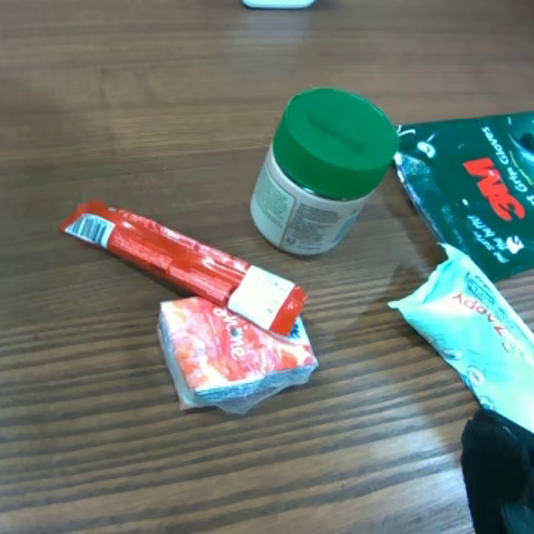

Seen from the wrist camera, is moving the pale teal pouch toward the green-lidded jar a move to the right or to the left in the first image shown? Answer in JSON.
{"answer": "left"}
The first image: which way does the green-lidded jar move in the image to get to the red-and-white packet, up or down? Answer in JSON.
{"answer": "down"}
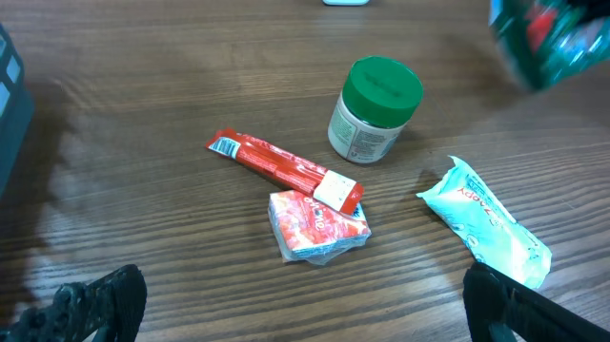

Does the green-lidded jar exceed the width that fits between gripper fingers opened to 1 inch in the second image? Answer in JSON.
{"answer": true}
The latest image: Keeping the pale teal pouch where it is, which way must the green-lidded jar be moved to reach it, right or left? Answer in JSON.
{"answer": "right"}
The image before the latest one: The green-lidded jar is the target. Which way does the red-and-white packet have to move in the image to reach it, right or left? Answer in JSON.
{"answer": "right"}
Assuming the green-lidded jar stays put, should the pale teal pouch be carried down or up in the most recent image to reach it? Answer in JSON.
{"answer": "up"}
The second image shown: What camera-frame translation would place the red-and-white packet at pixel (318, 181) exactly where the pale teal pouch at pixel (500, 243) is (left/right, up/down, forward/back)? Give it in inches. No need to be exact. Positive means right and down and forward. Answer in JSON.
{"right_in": 6, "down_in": 2, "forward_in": 1}
